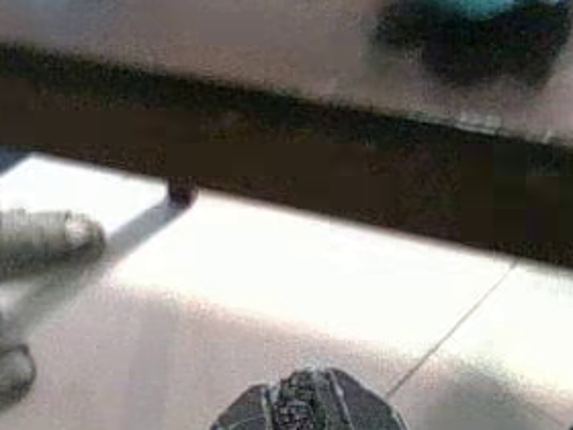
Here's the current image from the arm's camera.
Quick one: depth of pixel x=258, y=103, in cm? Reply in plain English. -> Along the camera's viewing axis, pixel x=258, y=103 is 31.2 centimetres out.
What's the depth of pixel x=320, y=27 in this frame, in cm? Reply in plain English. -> The distance from the camera to pixel x=320, y=27 is 33.2 centimetres.
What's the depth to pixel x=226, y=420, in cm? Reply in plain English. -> In this image, the depth of pixel x=226, y=420 is roughly 9.0 centimetres.
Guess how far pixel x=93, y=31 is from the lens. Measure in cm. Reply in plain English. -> From the viewpoint of this photo, pixel x=93, y=31 is 34.0 centimetres away.
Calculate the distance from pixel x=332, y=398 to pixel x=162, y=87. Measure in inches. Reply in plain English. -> Going straight from pixel x=332, y=398 to pixel x=162, y=87 covers 9.8 inches.
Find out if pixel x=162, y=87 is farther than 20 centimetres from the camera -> Yes.
